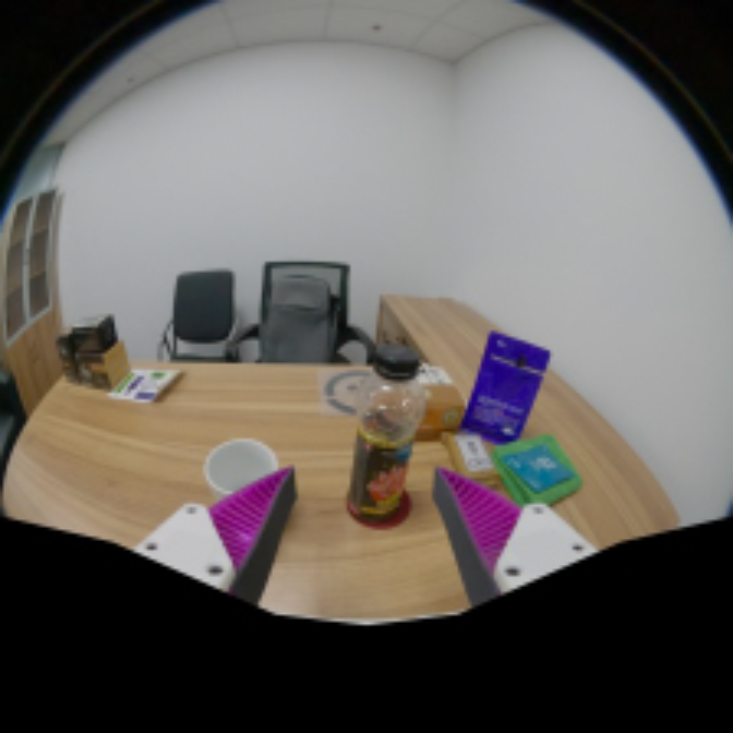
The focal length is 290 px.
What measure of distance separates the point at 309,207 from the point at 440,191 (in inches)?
31.84

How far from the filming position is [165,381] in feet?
1.80

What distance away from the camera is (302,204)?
1423mm

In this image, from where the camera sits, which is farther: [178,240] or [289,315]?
[178,240]

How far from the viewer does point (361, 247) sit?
63.15 inches

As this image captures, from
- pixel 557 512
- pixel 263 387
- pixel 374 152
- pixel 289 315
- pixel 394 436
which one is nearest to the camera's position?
pixel 394 436

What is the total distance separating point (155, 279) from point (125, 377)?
1.31m

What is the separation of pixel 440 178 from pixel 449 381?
144.8 centimetres

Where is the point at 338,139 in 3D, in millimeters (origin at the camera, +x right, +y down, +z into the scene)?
(-172, -1310, 1259)

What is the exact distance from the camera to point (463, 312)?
1.32 meters

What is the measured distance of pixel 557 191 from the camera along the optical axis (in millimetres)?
702

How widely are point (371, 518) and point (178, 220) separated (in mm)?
1858

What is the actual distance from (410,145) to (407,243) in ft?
2.16

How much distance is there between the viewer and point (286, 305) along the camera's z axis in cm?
118.0

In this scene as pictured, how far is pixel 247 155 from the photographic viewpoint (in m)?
1.20

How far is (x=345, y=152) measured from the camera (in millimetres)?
1309

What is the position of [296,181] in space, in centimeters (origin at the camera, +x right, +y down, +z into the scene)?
(-41.2, -104.6, 134.9)

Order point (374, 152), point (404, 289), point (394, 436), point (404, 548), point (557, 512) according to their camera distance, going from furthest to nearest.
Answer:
point (404, 289) → point (374, 152) → point (557, 512) → point (404, 548) → point (394, 436)

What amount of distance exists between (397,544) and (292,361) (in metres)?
1.00

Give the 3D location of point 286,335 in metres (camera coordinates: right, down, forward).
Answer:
(-0.351, -0.126, 1.188)

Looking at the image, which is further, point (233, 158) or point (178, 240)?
point (178, 240)

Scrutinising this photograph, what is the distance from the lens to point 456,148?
4.356 feet

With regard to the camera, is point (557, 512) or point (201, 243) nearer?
point (557, 512)
